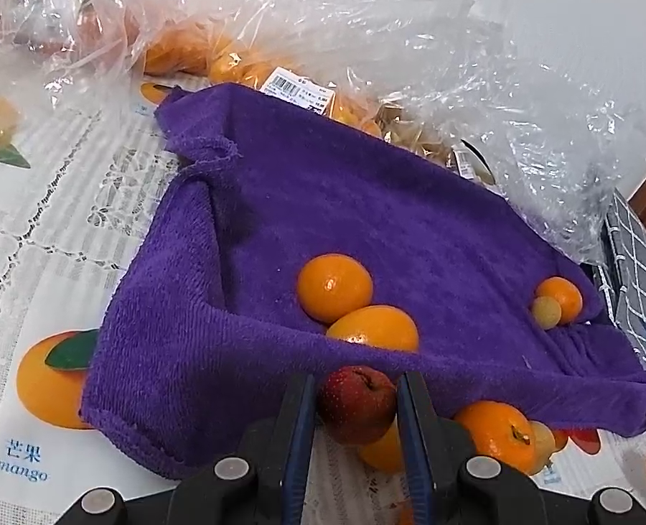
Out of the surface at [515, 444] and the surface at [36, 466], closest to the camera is the surface at [36, 466].
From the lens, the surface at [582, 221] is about 40 cm away.
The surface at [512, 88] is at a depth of 39 cm.
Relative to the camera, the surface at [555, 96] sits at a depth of 36 cm.
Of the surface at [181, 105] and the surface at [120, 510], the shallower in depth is the surface at [120, 510].
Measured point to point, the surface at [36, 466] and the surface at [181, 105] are 23 cm apart.
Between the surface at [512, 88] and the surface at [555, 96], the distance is 5 cm.
